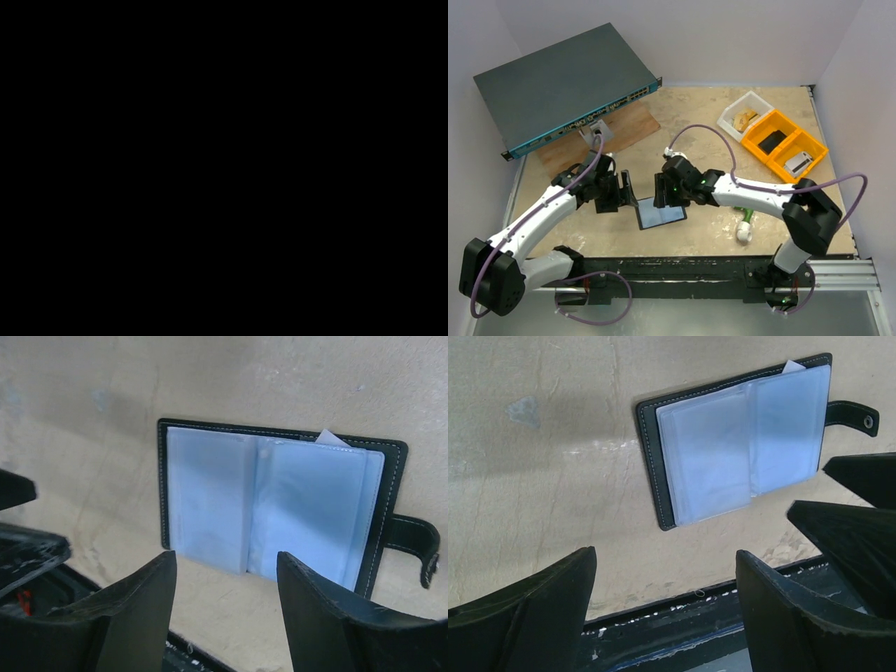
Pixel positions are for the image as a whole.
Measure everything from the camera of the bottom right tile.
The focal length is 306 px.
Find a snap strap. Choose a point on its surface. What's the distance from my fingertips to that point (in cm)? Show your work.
Where the fingertips would meet: at (664, 555), depth: about 14.8 cm
Snap strap: at (854, 413), depth: about 25.0 cm
Forward = object depth - fingertip depth = 25.0 - 14.8 = 10.2 cm
Right of the fingertips: about 15.2 cm
Down from the fingertips: about -10.0 cm
Total distance = sqrt(forward^2 + right^2 + down^2) = sqrt(10.2^2 + 15.2^2 + (-10.0)^2) = 20.9 cm
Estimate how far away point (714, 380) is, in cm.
20.3
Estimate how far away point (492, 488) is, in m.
0.18
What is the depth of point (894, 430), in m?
0.32
